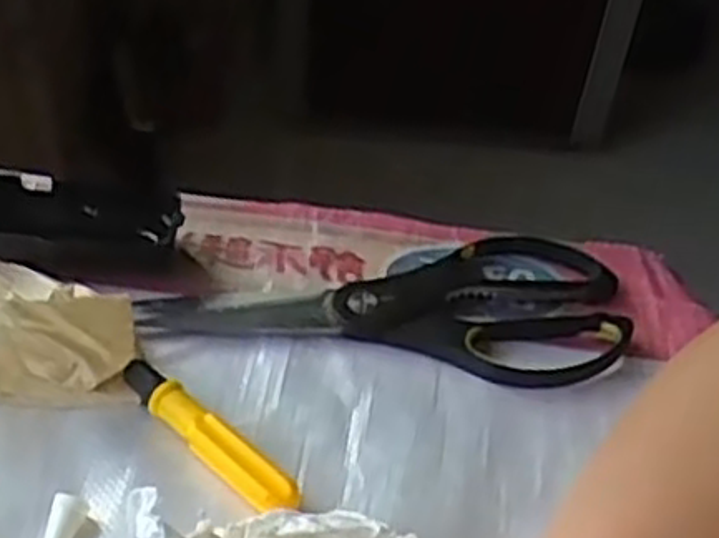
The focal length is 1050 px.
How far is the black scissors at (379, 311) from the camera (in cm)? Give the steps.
Edges: (136, 301), (609, 370)
Physical size parallel to the image plane ≈ 22.7 cm
Apparent size = sqrt((609 - 136)^2 + (370 - 301)^2) = 478 px
Depth = focal length * physical size / apparent size = 1050 * 22.7 / 478 = 49.9 cm
